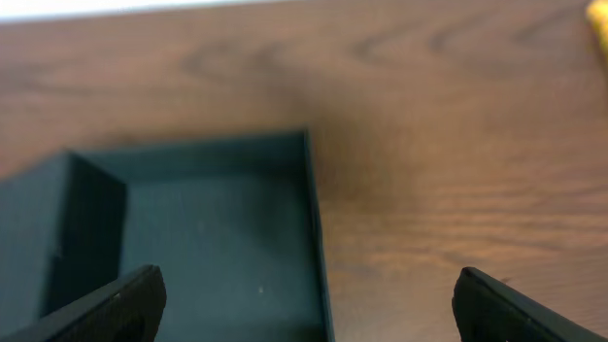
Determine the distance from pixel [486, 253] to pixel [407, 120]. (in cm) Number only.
14.7
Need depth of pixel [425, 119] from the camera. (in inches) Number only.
13.0
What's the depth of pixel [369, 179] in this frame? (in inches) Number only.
12.1
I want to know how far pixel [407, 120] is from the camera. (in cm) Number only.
33.0
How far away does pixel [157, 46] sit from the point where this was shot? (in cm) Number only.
37.3
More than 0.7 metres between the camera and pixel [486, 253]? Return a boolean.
False
